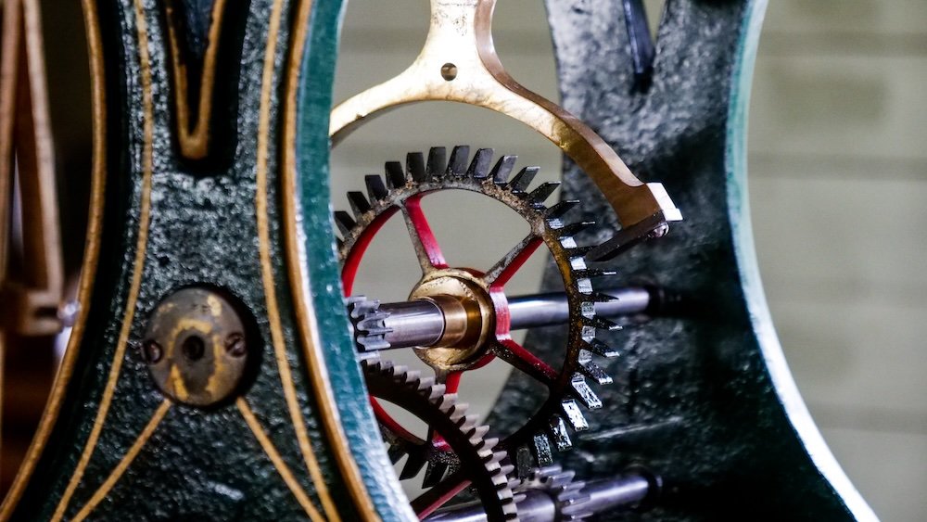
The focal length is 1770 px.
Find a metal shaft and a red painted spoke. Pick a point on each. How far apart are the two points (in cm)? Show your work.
Metal shaft: pixel (520, 311), depth ≈ 81.0 cm
Red painted spoke: pixel (423, 236), depth ≈ 84.1 cm
Offset across the image ≈ 5.7 cm
Depth offset = 84.1 - 81.0 = 3.1 cm
Total distance = √(offset across the image² + depth offset²) = √(5.7² + 3.1²) = 6.5 cm
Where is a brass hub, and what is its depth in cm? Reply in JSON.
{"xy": [457, 318], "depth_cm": 79.2}
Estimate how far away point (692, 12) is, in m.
0.871
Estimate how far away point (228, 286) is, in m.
0.611
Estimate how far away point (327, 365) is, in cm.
60.3
